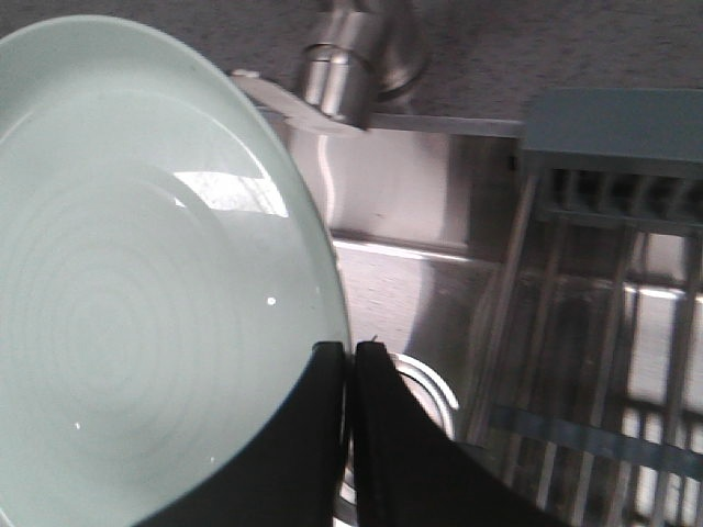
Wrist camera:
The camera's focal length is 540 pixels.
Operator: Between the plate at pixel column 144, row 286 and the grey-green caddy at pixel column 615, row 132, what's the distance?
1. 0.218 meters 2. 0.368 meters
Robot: 1
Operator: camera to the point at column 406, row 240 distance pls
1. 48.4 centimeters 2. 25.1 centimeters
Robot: 1
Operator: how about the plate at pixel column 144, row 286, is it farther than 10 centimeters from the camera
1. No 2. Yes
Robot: 2
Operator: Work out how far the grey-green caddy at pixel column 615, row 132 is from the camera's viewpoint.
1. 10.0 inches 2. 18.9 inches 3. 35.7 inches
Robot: 1
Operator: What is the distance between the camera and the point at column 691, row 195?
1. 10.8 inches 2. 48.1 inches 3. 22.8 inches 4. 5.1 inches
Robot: 1
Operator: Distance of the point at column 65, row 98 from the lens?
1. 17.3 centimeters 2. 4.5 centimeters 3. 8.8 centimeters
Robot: 1
